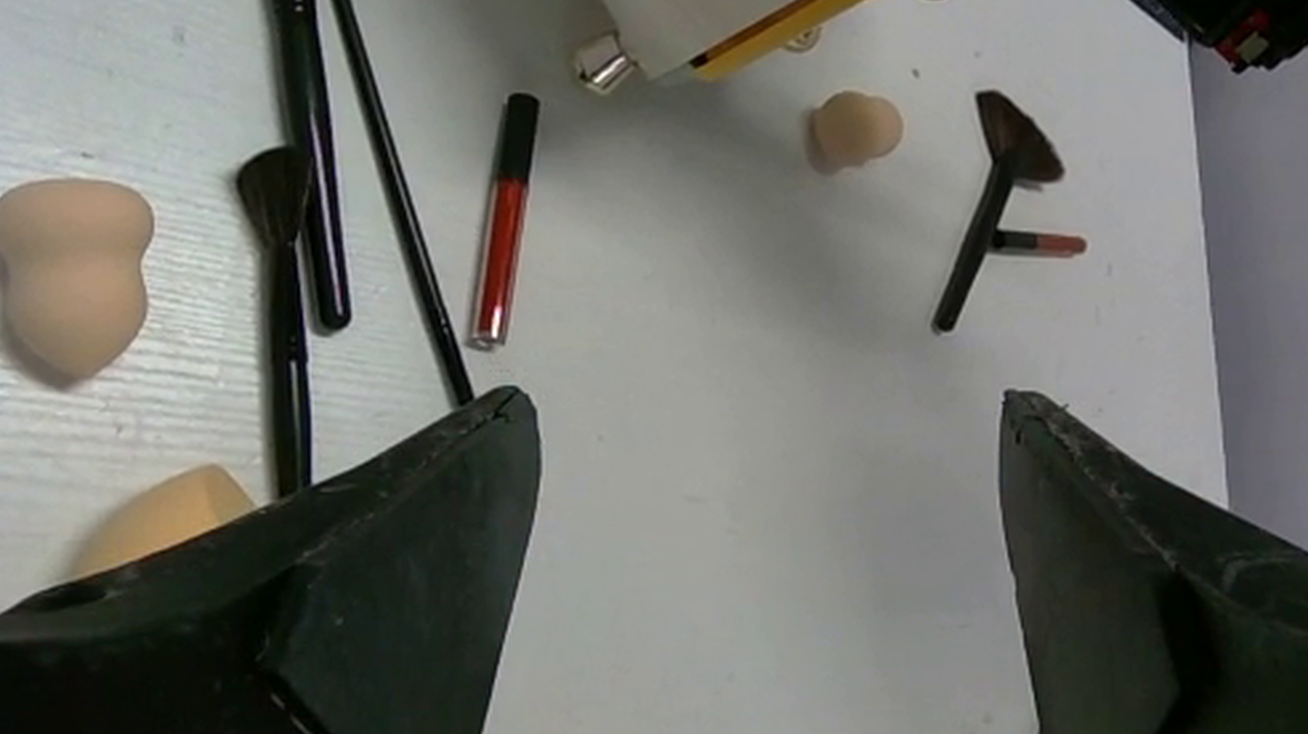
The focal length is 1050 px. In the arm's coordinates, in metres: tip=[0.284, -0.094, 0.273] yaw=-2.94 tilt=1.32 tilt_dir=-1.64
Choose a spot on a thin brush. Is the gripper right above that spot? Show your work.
Thin brush: pixel (275, 184)
Spot straight below the gripper: (183, 530)
Error right in the image: about 0.002 m
Error up in the image: about 0.112 m
Image right, in the arm's axes = (cos(yaw), sin(yaw)) = (cos(-2.94), sin(-2.94)) = (-0.980, -0.200)
Image up, in the arm's axes = (-sin(yaw), cos(yaw)) = (0.200, -0.980)
Move = error right * image right + error up * image up = 0.002 * (-0.980, -0.200) + 0.112 * (0.200, -0.980) = (0.020, -0.110) m
Target = tip + move = (0.284, -0.094) + (0.020, -0.110) = (0.304, -0.204) m
Length of the move = sqrt(0.020^2 + (-0.110)^2) = 0.112 m
Lined up (within 0.02 m)? 0.112 >= 0.02, so no
